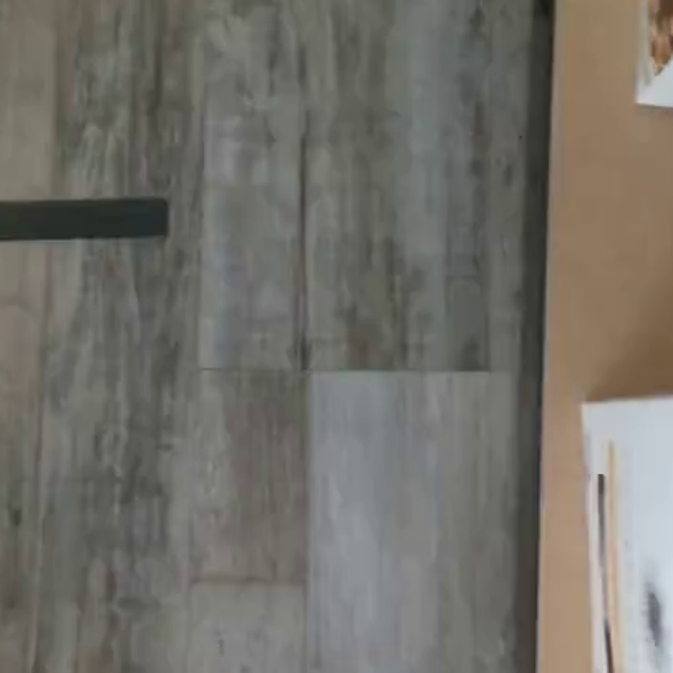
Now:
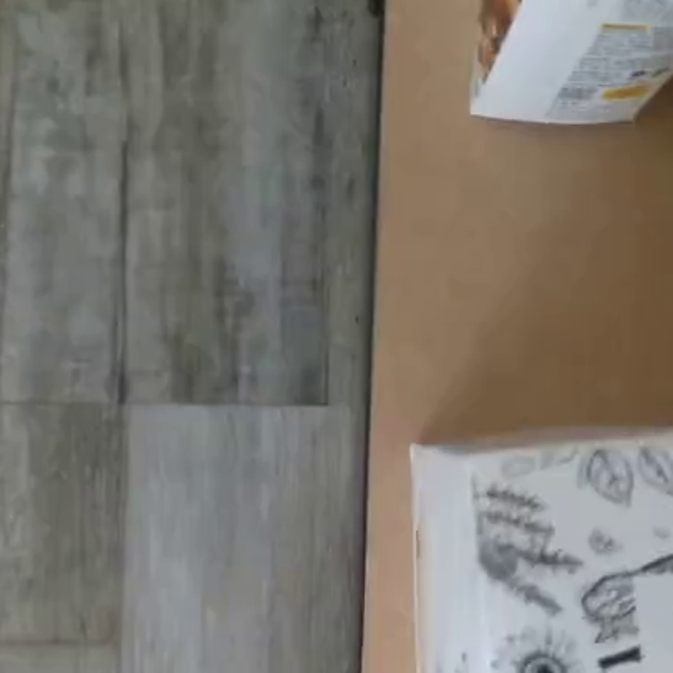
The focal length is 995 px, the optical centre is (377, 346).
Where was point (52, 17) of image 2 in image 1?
[237, 22]
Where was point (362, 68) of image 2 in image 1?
[518, 62]
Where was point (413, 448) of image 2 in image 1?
[585, 406]
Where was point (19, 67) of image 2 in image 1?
[209, 68]
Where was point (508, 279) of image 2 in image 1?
[670, 254]
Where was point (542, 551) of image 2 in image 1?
out of view
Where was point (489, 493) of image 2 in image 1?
out of view
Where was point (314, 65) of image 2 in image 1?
[474, 60]
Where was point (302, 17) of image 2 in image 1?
[463, 16]
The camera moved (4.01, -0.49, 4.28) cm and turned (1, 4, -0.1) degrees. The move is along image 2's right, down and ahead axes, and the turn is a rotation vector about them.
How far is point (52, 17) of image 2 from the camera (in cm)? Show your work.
In image 1: (237, 22)
Lens distortion: small
Corrected for the turn = (237, 22) rotated by (-1, -4, 0.1) degrees = (167, 37)
Shift in x = 167 − 52 = 115 px
Pixels from centre = 167 − 377 = -210 px
Depth = (focal length × move right − pixels from centre × move ahead) / shift = (995 × 4.01 − (-210) × 4.28) / 115 = (3989.95 − (-898.8)) / 115 = 4888.75 / 115 = 42.5 cm
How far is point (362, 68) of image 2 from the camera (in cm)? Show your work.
In image 1: (518, 62)
Lens distortion: small
Corrected for the turn = (518, 62) rotated by (-1, -4, 0.1) degrees = (448, 83)
Shift in x = 448 − 362 = 86 px
Pixels from centre = 448 − 377 = 71 px
Depth = (focal length × move right − pixels from centre × move ahead) / shift = (995 × 4.01 − 71 × 4.28) / 86 = (3989.95 − 303.88) / 86 = 3686.07 / 86 = 42.9 cm
